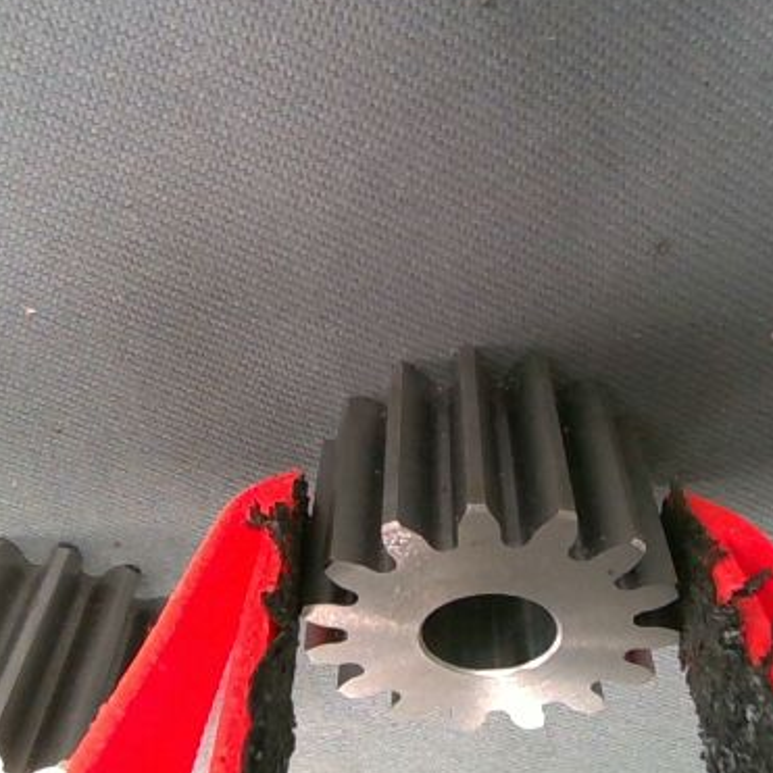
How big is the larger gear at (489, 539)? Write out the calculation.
True size ≈ 3.8 cm
Opposite edges: (309, 539), (665, 539)
Apparent size = 665 - 309 = 356 px
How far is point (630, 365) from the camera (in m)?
0.10
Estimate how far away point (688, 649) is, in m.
0.08
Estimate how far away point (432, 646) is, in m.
0.09
